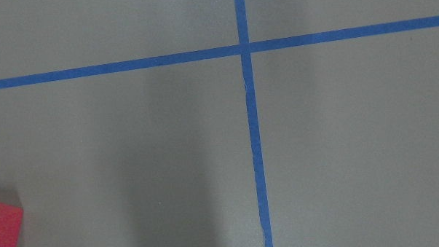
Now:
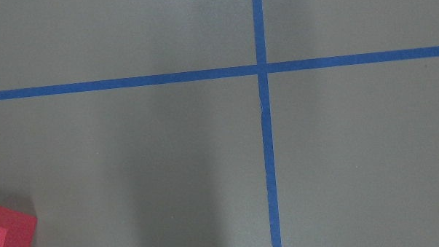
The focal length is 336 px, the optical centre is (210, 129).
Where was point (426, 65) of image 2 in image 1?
[411, 38]
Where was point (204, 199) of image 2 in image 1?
[191, 183]
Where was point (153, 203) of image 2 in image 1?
[139, 190]
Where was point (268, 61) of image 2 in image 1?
[250, 40]
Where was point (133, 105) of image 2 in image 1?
[115, 91]
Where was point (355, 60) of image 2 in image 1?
[339, 36]
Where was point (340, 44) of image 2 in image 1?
[323, 19]
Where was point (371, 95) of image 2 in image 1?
[357, 70]
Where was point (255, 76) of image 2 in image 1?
[238, 56]
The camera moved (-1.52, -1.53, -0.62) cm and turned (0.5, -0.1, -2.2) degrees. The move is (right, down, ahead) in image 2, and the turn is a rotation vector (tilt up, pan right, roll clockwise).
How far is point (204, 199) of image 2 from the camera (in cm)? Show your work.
Same point in image 1: (191, 183)
Lens distortion: small
Without the rotation = (191, 183) rotated by (-0.5, 0.1, 2.2) degrees = (189, 185)
Disparity in x = 189 - 204 = -15 px
Pixels from centre = 189 - 210 = -21 px
Depth = (focal length · move right - pixels from centre · move ahead) / disparity = (336 · (-1.52) - (-21) · (-0.62)) / (-15) = (-510.72 - 13.02) / (-15) = -523.74 / (-15) = 34.9 cm
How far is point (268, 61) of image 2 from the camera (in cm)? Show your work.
Same point in image 1: (250, 40)
Lens distortion: small
Without the rotation = (250, 40) rotated by (-0.5, 0.1, 2.2) degrees = (254, 45)
Disparity in y = 45 - 61 = -16 px
Pixels from centre = 45 - 129 = -84 px
Depth = (focal length · move down - pixels from centre · move ahead) / disparity = (336 · (-1.53) - (-84) · (-0.62)) / (-16) = (-514.08 - 52.08) / (-16) = -566.16 / (-16) = 35.4 cm
